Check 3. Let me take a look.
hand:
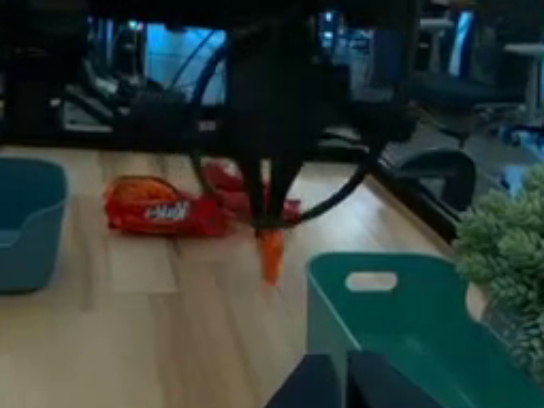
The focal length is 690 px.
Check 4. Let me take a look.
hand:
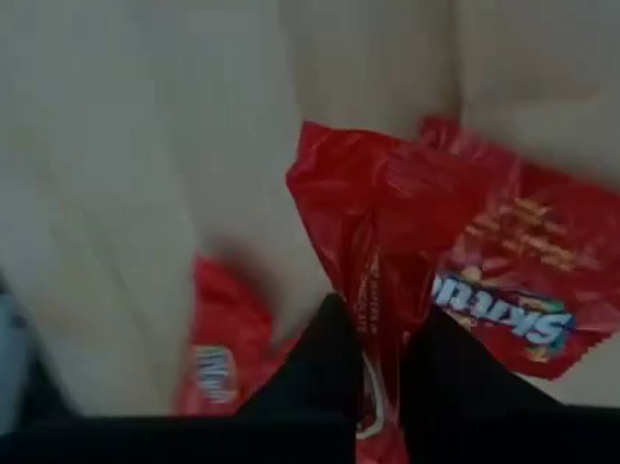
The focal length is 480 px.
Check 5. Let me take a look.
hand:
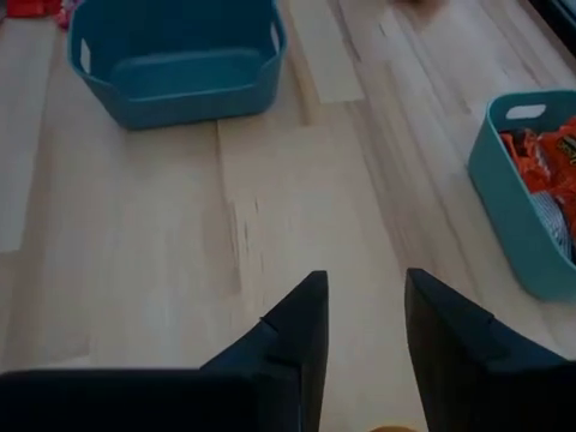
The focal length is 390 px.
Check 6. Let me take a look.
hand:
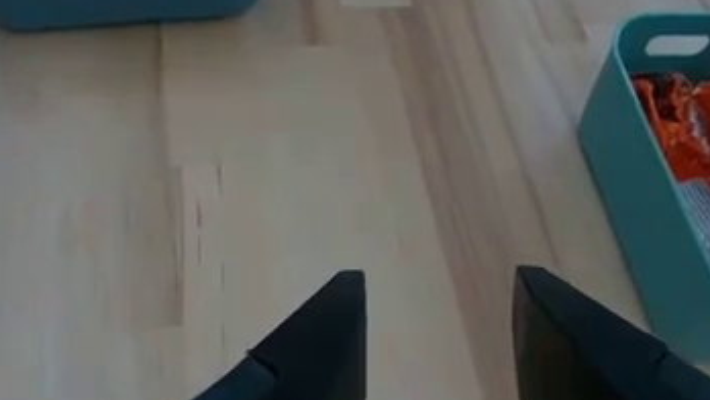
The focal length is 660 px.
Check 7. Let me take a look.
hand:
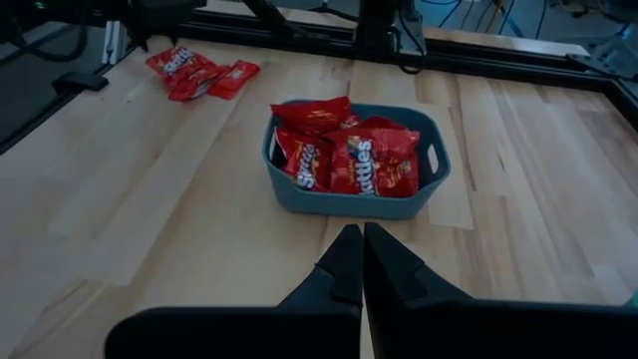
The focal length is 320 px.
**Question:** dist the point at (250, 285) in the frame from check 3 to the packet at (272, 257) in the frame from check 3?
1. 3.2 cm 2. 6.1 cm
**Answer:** 1

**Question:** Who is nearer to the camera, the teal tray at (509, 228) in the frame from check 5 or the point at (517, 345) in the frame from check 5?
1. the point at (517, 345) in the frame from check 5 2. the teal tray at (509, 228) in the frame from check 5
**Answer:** 1

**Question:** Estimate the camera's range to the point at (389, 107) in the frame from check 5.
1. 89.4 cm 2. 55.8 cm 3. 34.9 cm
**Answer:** 3

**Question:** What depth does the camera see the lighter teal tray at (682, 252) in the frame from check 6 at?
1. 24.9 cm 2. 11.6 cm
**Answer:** 1

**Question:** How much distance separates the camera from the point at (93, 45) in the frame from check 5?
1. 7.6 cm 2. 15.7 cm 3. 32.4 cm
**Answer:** 3

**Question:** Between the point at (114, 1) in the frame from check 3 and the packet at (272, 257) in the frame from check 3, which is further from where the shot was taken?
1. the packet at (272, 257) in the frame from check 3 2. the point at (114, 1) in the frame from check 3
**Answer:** 2

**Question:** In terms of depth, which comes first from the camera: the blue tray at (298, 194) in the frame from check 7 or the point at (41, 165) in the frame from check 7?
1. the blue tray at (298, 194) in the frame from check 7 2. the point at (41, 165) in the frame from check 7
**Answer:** 1

